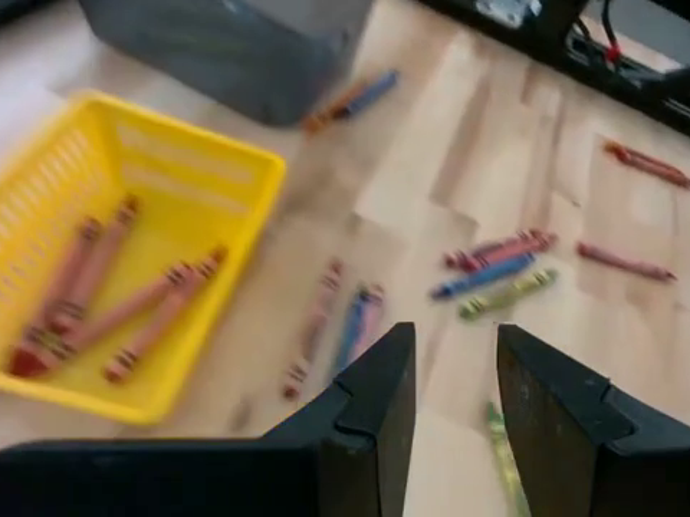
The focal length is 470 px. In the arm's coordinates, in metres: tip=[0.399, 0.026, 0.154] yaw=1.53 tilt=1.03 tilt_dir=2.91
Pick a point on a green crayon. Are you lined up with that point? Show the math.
Green crayon: at (535, 280)
Going straight down, the gripper lands at: (339, 487)
Gap right in the picture: about 0.127 m
Gap up in the picture: about 0.145 m
Picture right, in the arm's axes = (cos(yaw), sin(yaw)) = (cos(1.53), sin(1.53)) = (0.041, 0.999)
Picture up, in the arm's axes = (-sin(yaw), cos(yaw)) = (-0.999, 0.041)
Move = gap right * picture right + gap up * picture up = 0.127 * (0.041, 0.999) + 0.145 * (-0.999, 0.041) = (-0.140, 0.133) m
Goal = tip + move = (0.399, 0.026) + (-0.140, 0.133) = (0.259, 0.159) m
Length of the move = sqrt((-0.140)^2 + 0.133^2) = 0.193 m
Lined up (within 0.02 m)? 0.193 >= 0.02, so no
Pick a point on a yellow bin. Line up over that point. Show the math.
Yellow bin: at (111, 151)
Going straight down, the gripper lands at: (339, 487)
Gap right in the picture: about -0.153 m
Gap up in the picture: about 0.158 m
Picture right, in the arm's axes = (cos(yaw), sin(yaw)) = (cos(1.53), sin(1.53)) = (0.041, 0.999)
Picture up, in the arm's axes = (-sin(yaw), cos(yaw)) = (-0.999, 0.041)
Move = gap right * picture right + gap up * picture up = -0.153 * (0.041, 0.999) + 0.158 * (-0.999, 0.041) = (-0.164, -0.146) m
Goal = tip + move = (0.399, 0.026) + (-0.164, -0.146) = (0.235, -0.120) m
Length of the move = sqrt((-0.164)^2 + (-0.146)^2) = 0.220 m
Lined up already (within 0.02 m)? 0.220 >= 0.02, so no
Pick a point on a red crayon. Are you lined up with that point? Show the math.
Red crayon: at (328, 289)
Going straight down, the gripper lands at: (339, 487)
Gap right in the picture: about -0.018 m
Gap up in the picture: about 0.109 m
Picture right, in the arm's axes = (cos(yaw), sin(yaw)) = (cos(1.53), sin(1.53)) = (0.041, 0.999)
Picture up, in the arm's axes = (-sin(yaw), cos(yaw)) = (-0.999, 0.041)
Move = gap right * picture right + gap up * picture up = -0.018 * (0.041, 0.999) + 0.109 * (-0.999, 0.041) = (-0.110, -0.014) m
Goal = tip + move = (0.399, 0.026) + (-0.110, -0.014) = (0.289, 0.012) m
Length of the move = sqrt((-0.110)^2 + (-0.014)^2) = 0.111 m
Lined up (within 0.02 m)? 0.111 >= 0.02, so no
